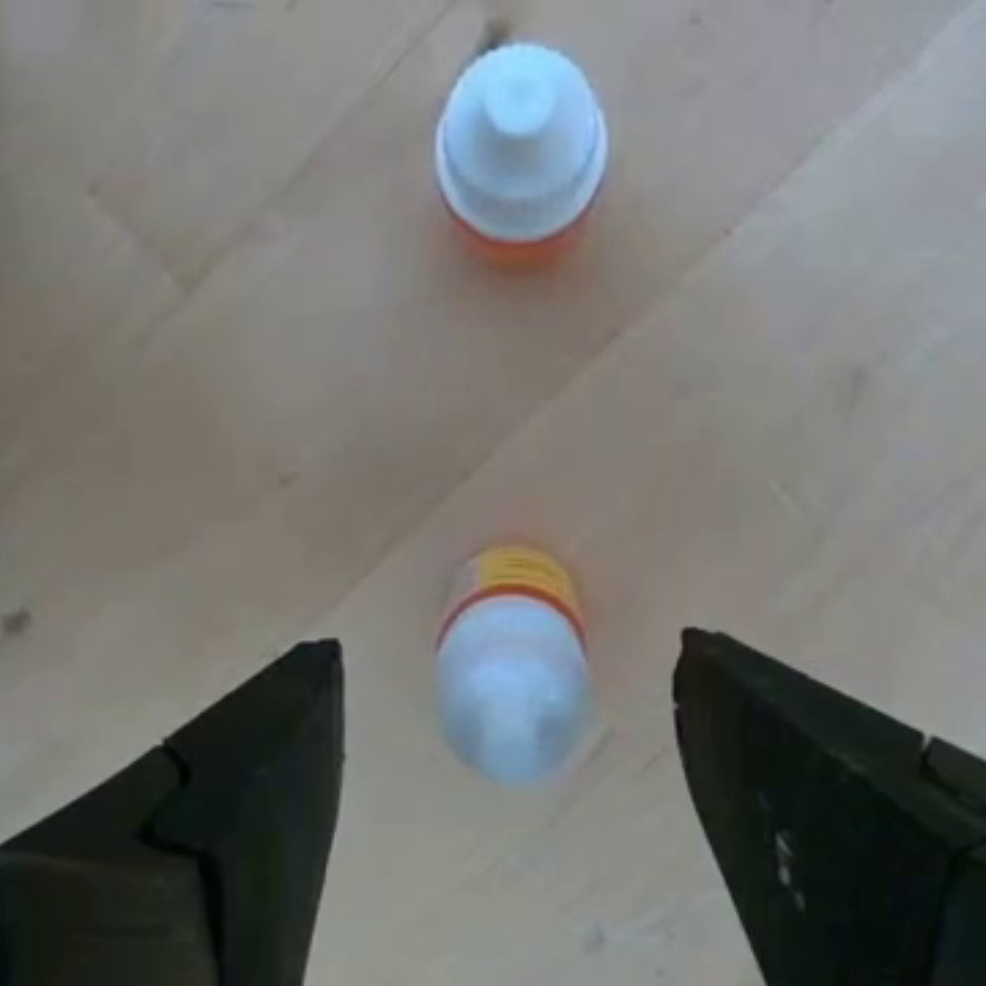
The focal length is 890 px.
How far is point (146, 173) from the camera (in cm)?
12.7
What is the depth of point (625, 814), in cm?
13.8
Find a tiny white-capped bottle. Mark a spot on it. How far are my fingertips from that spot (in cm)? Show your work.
Where the fingertips would meet: pixel (503, 658), depth ≈ 11.0 cm
Tiny white-capped bottle: pixel (513, 675), depth ≈ 9.9 cm
Ahead = object depth − fingertip depth = 9.9 − 11.0 = -1.1 cm
Right of the fingertips ≈ 0.0 cm
Down from the fingertips ≈ 0.0 cm
Straight-line distance = √(ahead² + right² + down²) = √((-1.1)² + 0.0² + 0.0²) = 1.1 cm
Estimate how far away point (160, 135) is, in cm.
12.6
